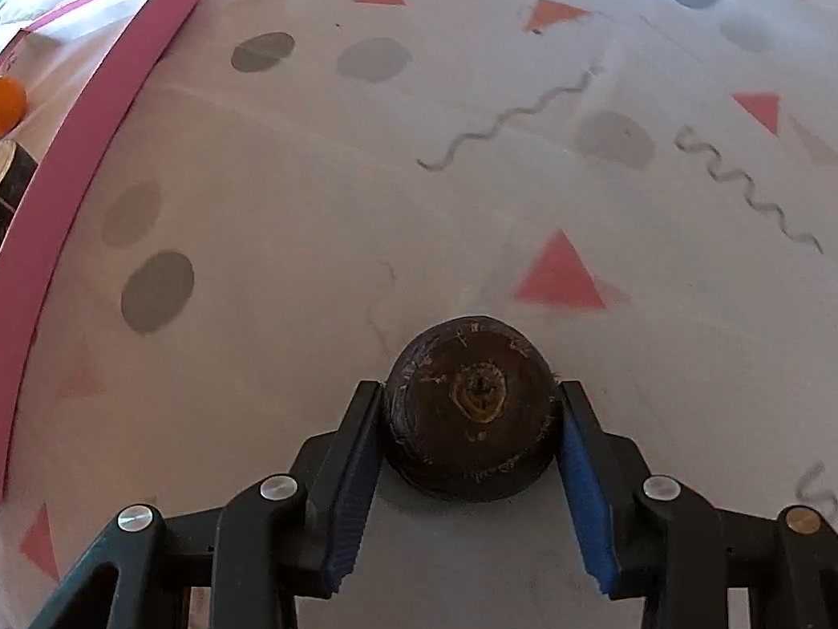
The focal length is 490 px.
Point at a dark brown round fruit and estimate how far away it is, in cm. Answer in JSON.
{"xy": [469, 417], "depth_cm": 10.2}
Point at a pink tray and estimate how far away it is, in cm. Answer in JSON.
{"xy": [78, 184], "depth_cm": 15.8}
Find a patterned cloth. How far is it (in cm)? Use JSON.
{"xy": [640, 152], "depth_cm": 16.5}
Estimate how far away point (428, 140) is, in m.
0.169
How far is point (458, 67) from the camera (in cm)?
18.7
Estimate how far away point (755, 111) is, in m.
0.174
